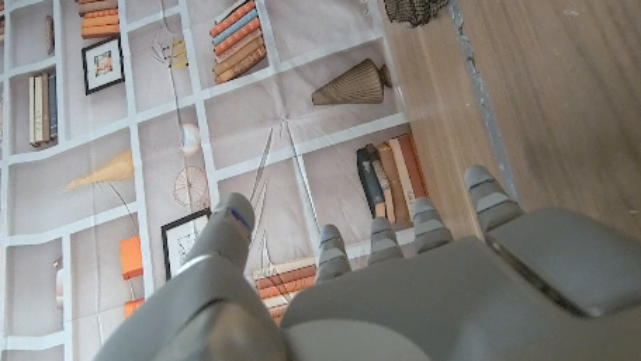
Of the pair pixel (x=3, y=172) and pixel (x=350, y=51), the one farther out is pixel (x=3, y=172).
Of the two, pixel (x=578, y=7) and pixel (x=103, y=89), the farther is pixel (x=103, y=89).
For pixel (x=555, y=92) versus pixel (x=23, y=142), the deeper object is pixel (x=23, y=142).
